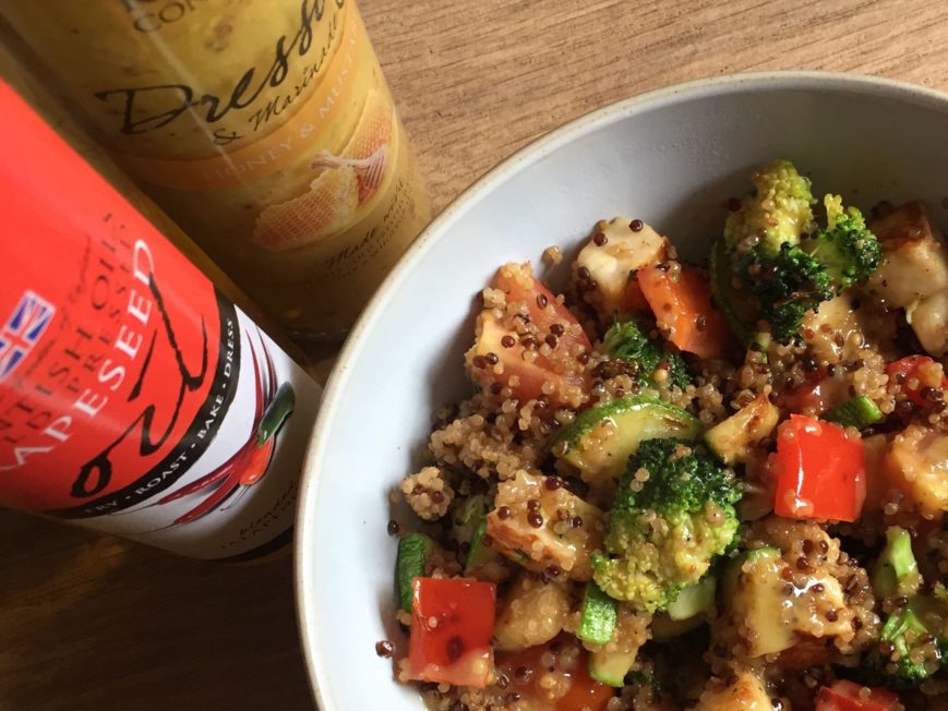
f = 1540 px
(1) Let me know the depth of the broccoli floret located at (796,249). Round it.
Solution: 13 inches
